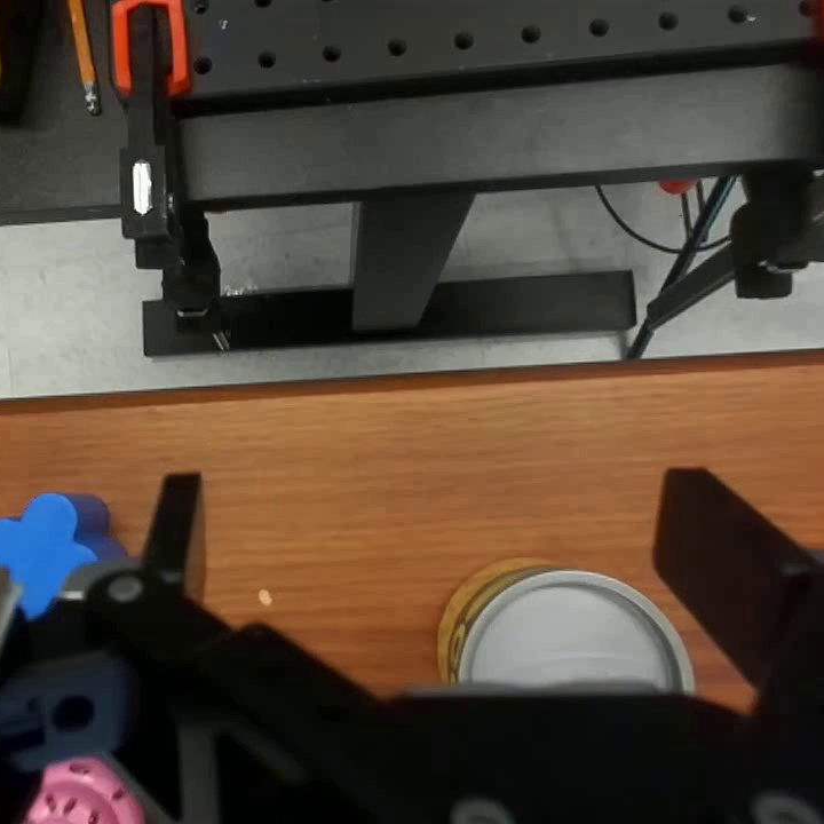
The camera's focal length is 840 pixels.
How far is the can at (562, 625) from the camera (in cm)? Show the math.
Physical size ~ 8.0 cm
Opposite edges: (440, 622), (676, 629)
Size in the image = sqrt((676 - 440)**2 + (629 - 622)**2) = 236 px
Depth = focal length * physical size / size in the image = 840 * 8.0 / 236 = 28.5 cm
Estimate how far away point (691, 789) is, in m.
0.083
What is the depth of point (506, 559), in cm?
31.0
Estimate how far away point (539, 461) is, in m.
0.313
